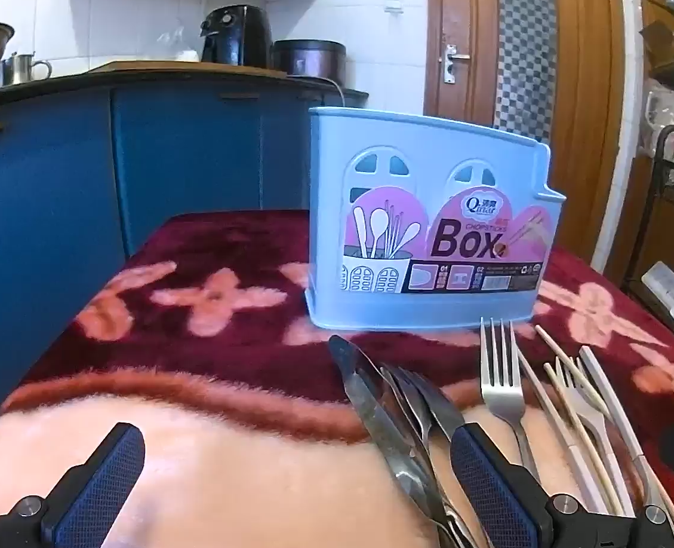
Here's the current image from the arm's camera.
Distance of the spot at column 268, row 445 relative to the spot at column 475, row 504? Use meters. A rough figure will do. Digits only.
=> 0.09
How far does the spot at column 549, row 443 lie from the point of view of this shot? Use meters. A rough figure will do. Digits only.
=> 0.15
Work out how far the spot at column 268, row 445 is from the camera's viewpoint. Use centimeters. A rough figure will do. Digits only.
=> 14
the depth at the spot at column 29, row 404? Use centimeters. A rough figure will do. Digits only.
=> 13
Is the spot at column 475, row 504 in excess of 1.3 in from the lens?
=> yep
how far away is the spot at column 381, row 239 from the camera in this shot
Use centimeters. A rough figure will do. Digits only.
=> 22
